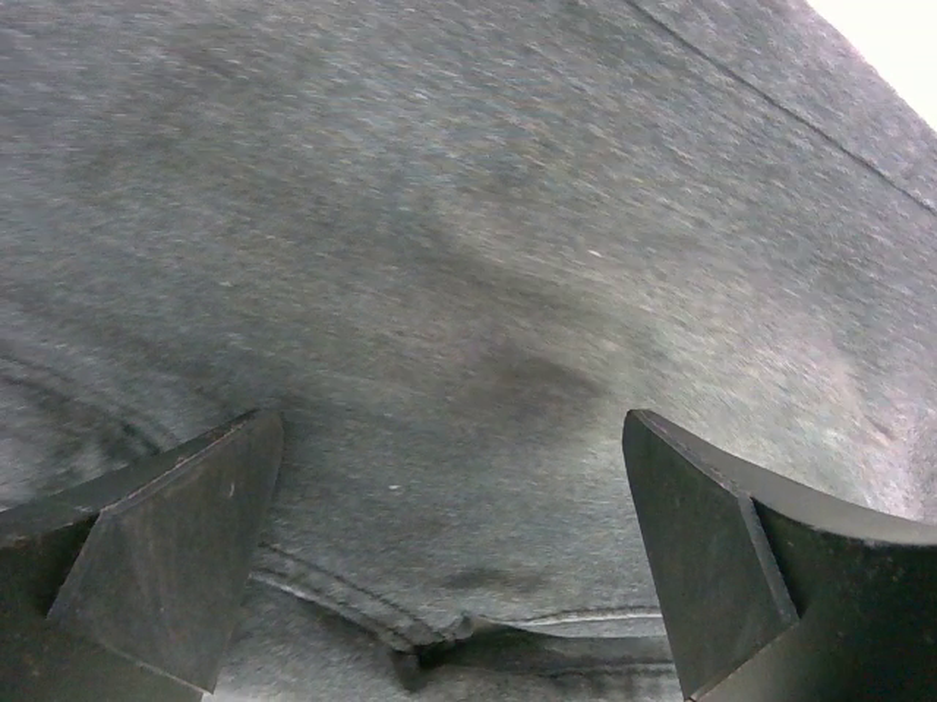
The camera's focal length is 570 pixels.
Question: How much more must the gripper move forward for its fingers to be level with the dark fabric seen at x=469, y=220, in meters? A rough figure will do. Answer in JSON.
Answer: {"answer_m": 0.04}

